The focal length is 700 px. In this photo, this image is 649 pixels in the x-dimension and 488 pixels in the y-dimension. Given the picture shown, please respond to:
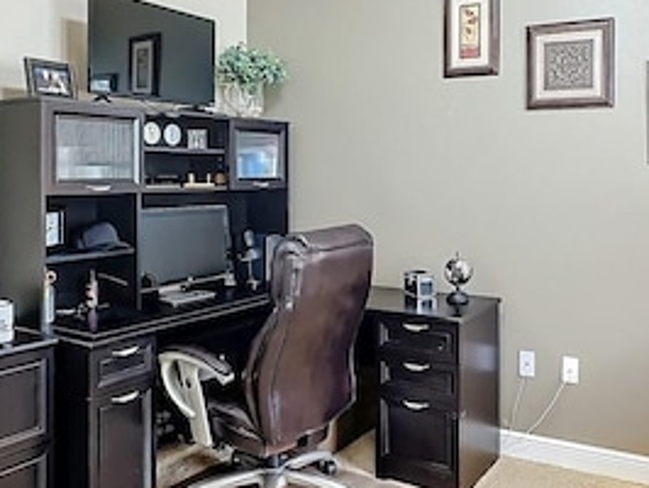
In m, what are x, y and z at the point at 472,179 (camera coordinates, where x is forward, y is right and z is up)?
(3.34, 0.72, 0.33)

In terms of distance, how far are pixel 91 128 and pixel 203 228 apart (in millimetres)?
791

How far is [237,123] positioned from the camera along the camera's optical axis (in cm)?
352

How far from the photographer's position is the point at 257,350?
98.2 inches

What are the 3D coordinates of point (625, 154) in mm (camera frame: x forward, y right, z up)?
(2945, 1304, 393)

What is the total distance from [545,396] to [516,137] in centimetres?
119

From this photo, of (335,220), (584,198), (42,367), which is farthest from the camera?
(335,220)

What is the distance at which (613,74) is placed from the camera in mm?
2920

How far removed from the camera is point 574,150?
306cm

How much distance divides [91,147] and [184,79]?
27.7 inches

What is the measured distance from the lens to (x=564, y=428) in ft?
10.6

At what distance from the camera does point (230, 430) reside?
2.68m

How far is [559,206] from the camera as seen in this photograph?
10.3 ft

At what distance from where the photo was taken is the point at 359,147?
3.68 meters

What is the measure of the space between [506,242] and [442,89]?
2.65 feet

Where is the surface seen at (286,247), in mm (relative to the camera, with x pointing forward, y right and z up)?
(2365, -119, 2)

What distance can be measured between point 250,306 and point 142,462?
74 cm

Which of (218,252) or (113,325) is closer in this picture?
(113,325)

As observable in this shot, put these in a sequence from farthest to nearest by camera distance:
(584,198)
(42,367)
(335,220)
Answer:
1. (335,220)
2. (584,198)
3. (42,367)

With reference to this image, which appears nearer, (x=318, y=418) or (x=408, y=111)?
(x=318, y=418)

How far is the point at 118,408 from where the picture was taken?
8.73 feet

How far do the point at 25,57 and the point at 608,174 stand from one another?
8.20ft

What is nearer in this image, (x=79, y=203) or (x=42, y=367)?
(x=42, y=367)
